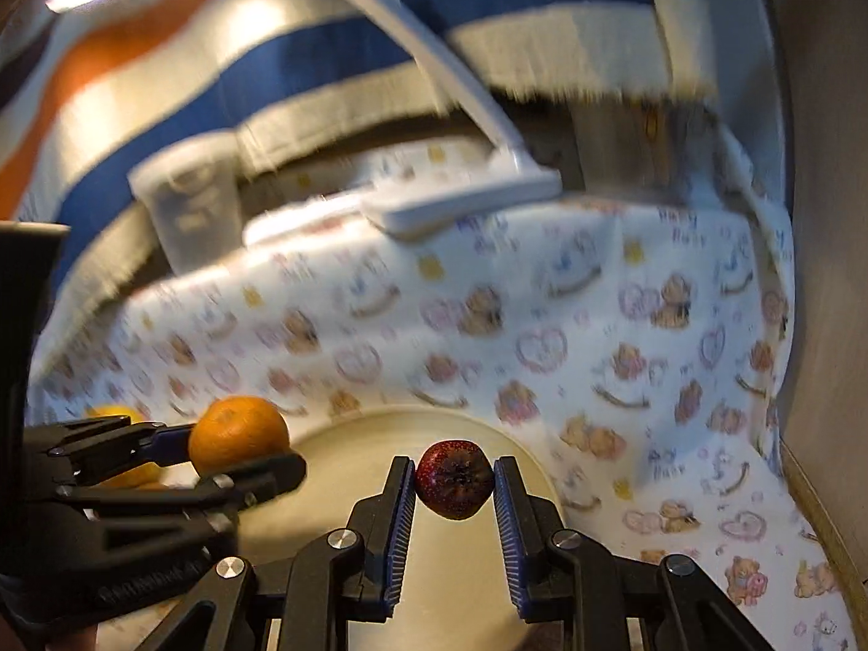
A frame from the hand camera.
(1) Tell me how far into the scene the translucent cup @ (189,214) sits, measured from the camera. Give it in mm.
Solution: It's roughly 225 mm from the lens.
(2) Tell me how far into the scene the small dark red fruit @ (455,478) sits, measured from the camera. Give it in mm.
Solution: It's roughly 110 mm from the lens.
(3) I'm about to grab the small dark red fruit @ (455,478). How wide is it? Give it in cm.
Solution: Maybe 2.5 cm.
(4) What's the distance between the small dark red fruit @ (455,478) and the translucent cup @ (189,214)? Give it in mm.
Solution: Best guess: 285 mm.
